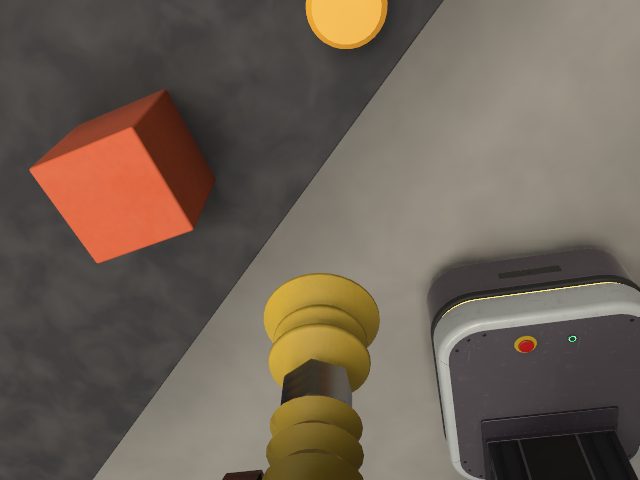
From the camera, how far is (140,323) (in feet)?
1.782

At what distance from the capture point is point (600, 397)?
1.329m

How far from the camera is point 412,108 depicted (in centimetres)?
124.3

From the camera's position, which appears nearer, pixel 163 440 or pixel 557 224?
pixel 557 224

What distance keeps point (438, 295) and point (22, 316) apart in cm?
101.5

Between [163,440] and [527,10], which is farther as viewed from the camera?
[163,440]

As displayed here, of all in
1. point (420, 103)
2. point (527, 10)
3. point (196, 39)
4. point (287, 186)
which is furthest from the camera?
point (420, 103)

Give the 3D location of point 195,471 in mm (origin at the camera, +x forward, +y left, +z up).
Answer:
(1932, 418, -778)

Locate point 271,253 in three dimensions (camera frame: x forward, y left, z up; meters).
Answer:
(1.456, 0.123, -0.034)

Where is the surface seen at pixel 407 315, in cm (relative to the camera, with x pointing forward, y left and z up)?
(154.3, -23.5, -20.3)

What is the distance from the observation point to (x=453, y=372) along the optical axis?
4.284 ft

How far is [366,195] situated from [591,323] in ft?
1.842

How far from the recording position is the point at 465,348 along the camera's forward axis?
4.155 ft

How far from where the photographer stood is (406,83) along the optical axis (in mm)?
1215

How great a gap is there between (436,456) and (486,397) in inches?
23.45

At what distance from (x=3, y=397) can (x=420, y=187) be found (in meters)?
0.973

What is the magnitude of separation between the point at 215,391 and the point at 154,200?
1443 mm

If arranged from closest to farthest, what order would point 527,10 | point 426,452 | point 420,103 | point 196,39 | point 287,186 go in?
point 196,39 → point 287,186 → point 527,10 → point 420,103 → point 426,452

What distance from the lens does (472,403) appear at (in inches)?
53.38

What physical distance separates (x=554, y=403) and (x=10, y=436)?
1150 mm

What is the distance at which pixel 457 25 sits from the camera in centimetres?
114.9

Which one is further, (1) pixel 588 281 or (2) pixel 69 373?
(1) pixel 588 281

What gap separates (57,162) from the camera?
0.369 m
